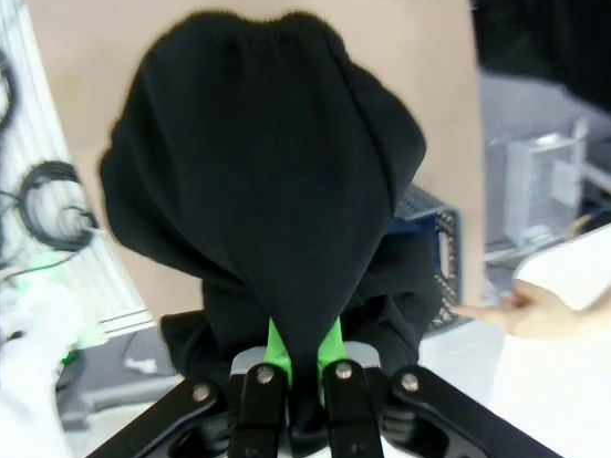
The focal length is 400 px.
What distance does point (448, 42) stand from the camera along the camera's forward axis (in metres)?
0.51

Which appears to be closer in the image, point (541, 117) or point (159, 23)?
point (159, 23)

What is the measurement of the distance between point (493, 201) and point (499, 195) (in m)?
0.05

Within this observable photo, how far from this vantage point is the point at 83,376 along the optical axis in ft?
5.76

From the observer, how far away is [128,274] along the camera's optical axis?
58.1cm

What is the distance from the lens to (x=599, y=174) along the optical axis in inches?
62.73

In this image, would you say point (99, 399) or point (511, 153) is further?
point (99, 399)

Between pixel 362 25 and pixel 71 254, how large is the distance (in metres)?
0.64

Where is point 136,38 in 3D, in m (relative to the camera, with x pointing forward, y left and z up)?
(0.437, 0.212, 0.239)

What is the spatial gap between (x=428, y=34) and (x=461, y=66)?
2.82 inches

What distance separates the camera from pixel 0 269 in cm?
65.3

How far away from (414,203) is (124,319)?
63.2cm

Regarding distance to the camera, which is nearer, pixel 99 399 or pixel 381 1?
pixel 381 1

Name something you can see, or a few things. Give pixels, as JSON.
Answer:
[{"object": "black garment", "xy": [267, 193]}]

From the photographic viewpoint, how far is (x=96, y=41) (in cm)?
42.6

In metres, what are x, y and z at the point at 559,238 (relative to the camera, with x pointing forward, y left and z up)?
(1.714, -1.250, -0.042)

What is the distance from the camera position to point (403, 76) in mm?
527

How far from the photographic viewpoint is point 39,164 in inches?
23.62
